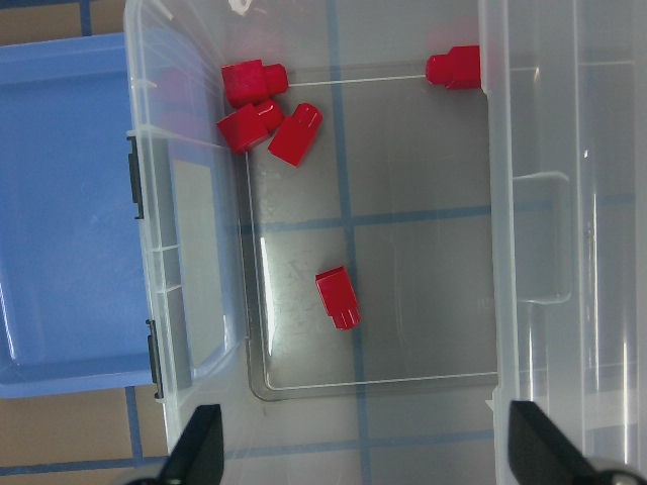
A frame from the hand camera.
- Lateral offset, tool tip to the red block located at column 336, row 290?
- Should be 0.5 cm to the left.
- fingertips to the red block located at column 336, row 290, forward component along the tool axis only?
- 27.9 cm or so.
